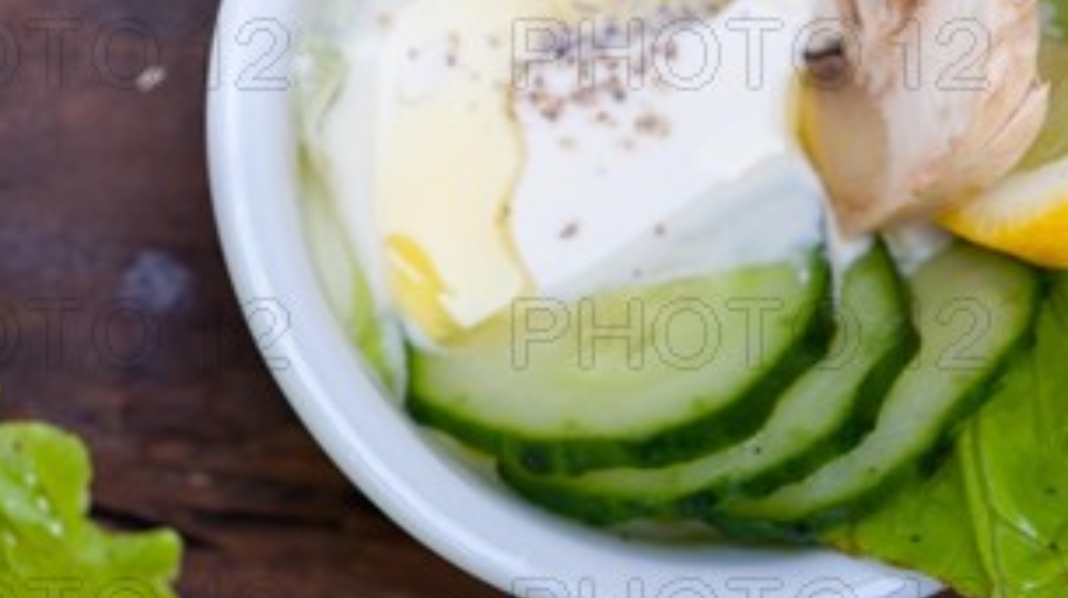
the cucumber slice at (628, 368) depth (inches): 12
